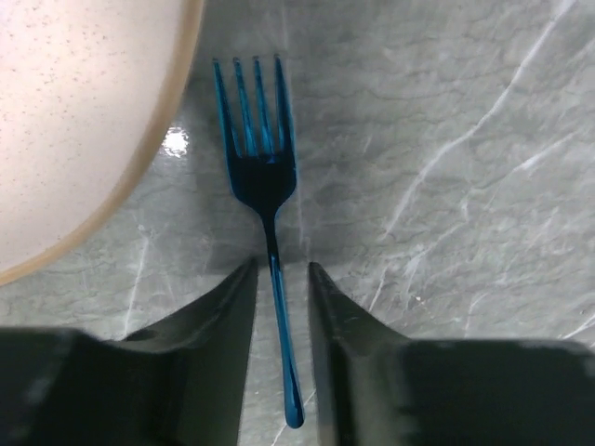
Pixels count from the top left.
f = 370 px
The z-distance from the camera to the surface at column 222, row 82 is 4.4 in.
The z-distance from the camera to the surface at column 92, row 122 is 3.7 in.
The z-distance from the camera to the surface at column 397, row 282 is 6.6 in.
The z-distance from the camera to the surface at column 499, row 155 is 5.4 in.
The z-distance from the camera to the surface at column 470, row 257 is 6.5 in.
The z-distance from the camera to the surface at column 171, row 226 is 5.4 in.
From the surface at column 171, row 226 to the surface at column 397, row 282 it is 4.0 in.
